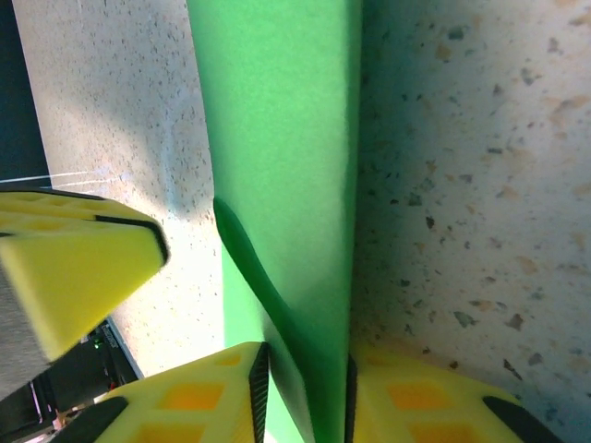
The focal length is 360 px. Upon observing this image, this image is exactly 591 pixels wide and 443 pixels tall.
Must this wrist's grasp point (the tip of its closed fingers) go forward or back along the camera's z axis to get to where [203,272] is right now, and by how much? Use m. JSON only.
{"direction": "forward", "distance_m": 0.081}

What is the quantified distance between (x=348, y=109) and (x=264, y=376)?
2.50 inches

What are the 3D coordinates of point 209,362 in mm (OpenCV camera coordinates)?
(-19, 29, 77)

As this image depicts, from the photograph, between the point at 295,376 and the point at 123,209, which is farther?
the point at 123,209

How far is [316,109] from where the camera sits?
77 mm

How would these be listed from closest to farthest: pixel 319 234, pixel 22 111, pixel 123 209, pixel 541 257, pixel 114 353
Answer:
pixel 541 257, pixel 319 234, pixel 123 209, pixel 114 353, pixel 22 111

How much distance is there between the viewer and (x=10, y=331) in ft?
0.295

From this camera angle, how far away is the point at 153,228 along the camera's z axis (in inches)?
4.65

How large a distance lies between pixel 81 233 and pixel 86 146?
0.838 ft

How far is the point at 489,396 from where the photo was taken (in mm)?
63

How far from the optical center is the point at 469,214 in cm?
6.9

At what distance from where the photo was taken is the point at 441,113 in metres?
0.069

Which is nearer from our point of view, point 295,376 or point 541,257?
point 541,257

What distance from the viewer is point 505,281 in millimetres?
66

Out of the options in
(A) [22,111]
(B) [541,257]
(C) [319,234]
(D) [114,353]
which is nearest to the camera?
(B) [541,257]

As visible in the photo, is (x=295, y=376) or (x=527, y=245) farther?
(x=295, y=376)

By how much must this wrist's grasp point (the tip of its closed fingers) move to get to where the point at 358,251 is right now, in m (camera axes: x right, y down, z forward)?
(0.015, -0.028, 0.000)

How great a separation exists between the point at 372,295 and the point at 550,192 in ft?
0.155

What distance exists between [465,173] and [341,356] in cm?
4.6

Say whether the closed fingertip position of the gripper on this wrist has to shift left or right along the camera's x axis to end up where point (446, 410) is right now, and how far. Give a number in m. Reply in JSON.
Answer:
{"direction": "right", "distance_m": 0.023}

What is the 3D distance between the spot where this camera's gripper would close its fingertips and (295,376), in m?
0.006

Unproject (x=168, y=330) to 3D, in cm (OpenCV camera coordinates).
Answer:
(-8.6, 7.1, 24.1)

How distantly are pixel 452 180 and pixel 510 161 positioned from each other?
0.011 metres

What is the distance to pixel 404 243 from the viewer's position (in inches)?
3.22

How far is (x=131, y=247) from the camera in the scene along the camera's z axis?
0.109 m

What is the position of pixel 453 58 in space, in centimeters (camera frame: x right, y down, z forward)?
(2.8, -3.0, 6.5)

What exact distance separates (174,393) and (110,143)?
231 millimetres
